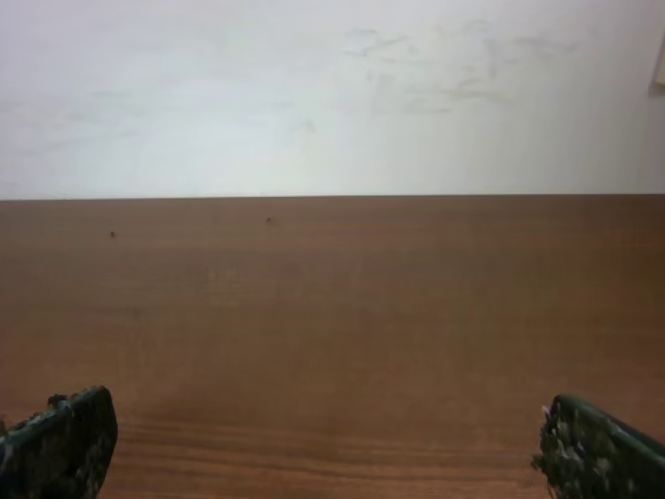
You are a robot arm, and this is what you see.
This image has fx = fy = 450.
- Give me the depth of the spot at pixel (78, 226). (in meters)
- 0.570 m
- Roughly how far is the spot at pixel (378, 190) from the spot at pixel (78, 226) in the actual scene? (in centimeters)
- 39.4 cm
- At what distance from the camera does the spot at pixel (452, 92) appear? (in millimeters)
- 553 mm
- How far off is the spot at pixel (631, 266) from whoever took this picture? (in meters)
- 0.437 m
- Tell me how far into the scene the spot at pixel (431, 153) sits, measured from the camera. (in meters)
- 0.591 m
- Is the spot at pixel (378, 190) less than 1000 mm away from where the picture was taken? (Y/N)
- Y
